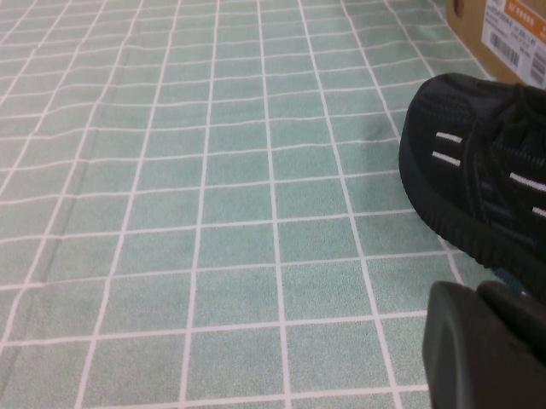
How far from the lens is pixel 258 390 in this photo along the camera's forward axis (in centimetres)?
23.6

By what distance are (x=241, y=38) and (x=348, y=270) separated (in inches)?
12.95

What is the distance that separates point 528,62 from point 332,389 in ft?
0.954

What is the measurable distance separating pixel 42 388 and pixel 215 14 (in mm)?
455

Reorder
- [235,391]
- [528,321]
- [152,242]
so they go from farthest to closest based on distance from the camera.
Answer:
[152,242]
[235,391]
[528,321]

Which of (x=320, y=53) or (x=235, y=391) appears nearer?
(x=235, y=391)

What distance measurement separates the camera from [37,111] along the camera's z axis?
44.7 centimetres

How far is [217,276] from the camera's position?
0.952ft

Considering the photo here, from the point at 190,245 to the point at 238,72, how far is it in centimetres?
22.3

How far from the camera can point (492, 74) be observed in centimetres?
43.5

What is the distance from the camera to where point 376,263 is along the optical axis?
0.288m

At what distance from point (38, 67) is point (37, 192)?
211mm

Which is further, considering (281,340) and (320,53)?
(320,53)

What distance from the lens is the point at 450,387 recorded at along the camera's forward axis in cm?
6.3

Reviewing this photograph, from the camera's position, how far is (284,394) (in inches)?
9.21

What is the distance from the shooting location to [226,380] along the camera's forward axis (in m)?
0.242

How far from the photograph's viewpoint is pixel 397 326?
256 mm

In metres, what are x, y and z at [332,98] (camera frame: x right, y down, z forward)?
(0.052, -0.094, 0.427)

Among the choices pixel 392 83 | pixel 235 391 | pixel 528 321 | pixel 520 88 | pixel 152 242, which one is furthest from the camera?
pixel 392 83

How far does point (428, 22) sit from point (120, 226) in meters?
0.379

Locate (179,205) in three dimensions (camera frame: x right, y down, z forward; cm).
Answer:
(-5.9, -0.4, 33.8)

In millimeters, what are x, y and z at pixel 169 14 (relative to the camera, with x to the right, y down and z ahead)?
(-115, -226, 594)

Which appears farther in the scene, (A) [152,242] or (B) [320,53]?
(B) [320,53]
